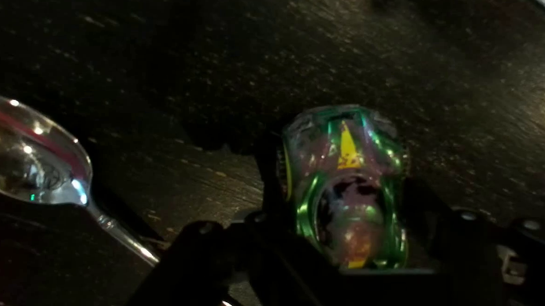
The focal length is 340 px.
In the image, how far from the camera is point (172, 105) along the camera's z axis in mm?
165

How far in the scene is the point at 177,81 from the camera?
16.2 cm

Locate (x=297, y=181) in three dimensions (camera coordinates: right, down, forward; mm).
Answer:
(10, 12, 143)

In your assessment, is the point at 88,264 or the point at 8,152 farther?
the point at 88,264

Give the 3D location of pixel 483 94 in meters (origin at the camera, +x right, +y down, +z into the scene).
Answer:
(0.114, -0.032, 0.182)

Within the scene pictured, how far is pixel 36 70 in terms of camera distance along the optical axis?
0.507 ft

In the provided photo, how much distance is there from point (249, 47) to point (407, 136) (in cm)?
9.7

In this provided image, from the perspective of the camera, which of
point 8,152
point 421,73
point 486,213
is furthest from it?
point 486,213

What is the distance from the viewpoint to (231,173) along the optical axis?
17.9 cm

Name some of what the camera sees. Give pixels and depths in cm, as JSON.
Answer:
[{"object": "toy car", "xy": [349, 195], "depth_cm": 13.4}, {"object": "spoon", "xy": [33, 158], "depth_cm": 15.3}]

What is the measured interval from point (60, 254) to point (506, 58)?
25.6cm

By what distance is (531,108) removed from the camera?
188 millimetres

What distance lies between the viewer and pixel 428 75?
17.5 centimetres

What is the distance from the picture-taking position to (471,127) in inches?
7.36

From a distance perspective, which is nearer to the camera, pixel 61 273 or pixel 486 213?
pixel 61 273

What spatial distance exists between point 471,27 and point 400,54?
39 mm

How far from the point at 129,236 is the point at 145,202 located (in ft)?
0.060

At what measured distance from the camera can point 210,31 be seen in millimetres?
158
